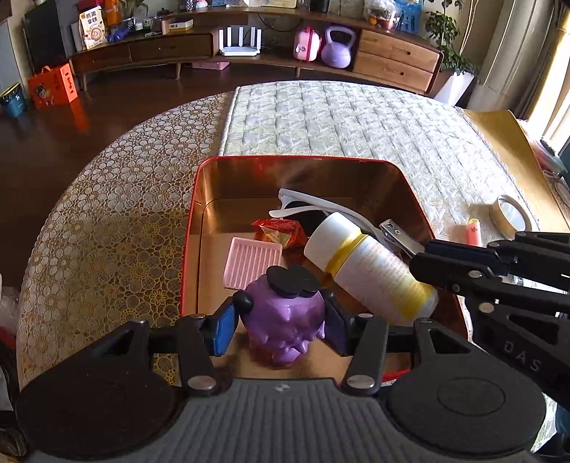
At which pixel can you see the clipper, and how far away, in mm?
(399,236), 212 mm

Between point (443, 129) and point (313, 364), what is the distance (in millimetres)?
480

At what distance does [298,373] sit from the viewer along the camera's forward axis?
0.177 m

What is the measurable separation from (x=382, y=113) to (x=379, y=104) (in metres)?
0.036

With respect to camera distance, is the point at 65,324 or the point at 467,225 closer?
the point at 65,324

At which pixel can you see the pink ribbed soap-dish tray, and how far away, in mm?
(254,263), 213 mm

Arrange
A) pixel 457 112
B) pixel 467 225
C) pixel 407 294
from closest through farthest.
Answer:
pixel 407 294, pixel 467 225, pixel 457 112

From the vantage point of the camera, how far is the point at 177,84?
1442 millimetres

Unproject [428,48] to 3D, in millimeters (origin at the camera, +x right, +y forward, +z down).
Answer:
(840, 1151, -1078)

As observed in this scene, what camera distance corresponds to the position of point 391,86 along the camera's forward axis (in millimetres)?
1436

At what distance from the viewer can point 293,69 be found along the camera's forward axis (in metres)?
1.665

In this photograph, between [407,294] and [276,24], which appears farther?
[276,24]

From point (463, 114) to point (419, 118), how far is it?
0.204 metres

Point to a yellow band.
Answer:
(344,255)

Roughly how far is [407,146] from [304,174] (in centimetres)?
22.6

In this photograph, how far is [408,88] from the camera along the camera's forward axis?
138.7 centimetres

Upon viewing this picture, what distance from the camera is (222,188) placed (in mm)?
242

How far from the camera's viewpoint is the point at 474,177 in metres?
0.355

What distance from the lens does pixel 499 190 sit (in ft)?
1.141

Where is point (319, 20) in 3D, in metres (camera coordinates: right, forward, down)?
(0.205, 1.237, -1.247)
